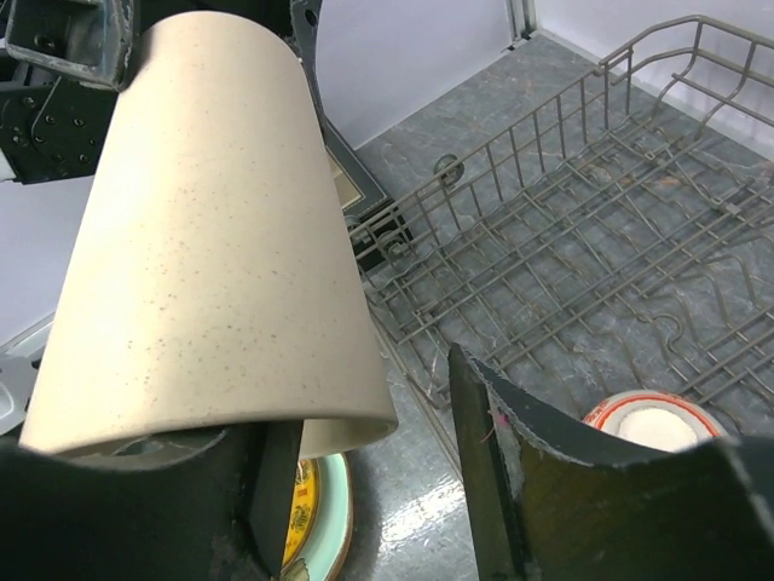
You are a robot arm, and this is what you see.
[request] Robot, how far are your fingertips from the dish rack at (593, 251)?
[reply] 15.3 inches
